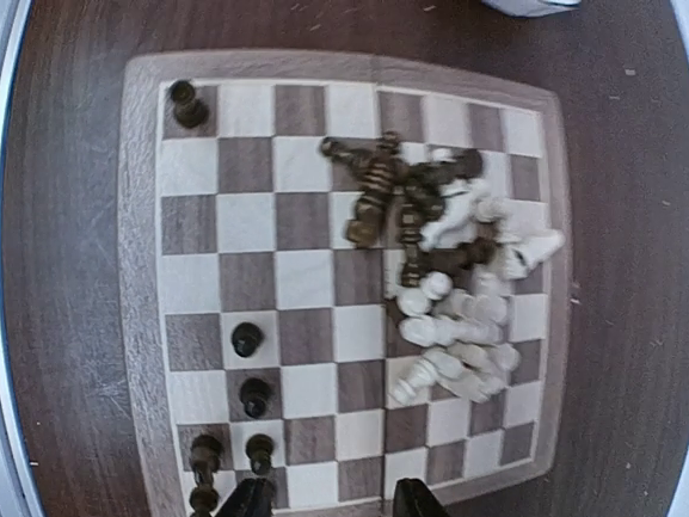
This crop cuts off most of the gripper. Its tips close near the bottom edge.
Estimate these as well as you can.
Q: how far ahead along the gripper direction is the board @ (235,208)
Give it in mm. Return JSON.
A: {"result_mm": 138}
Q: Is the board @ (235,208) on the gripper's line, within 25 mm? Return JSON.
A: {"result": false}
